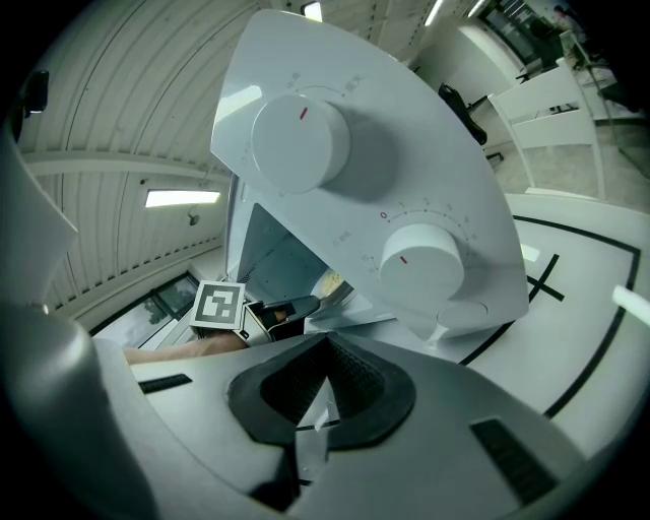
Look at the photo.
the spot at (187, 221) camera range = 231.6 cm.
front-most of the spot at (213, 262), the spot at (245, 280) = The spot at (245, 280).
the spot at (208, 236) vs the spot at (258, 323) farther = The spot at (208, 236).
more distant: the spot at (266, 231) or the spot at (351, 172) = The spot at (266, 231).
3D dist the spot at (258, 323) to the spot at (351, 172) = 19.4 cm.
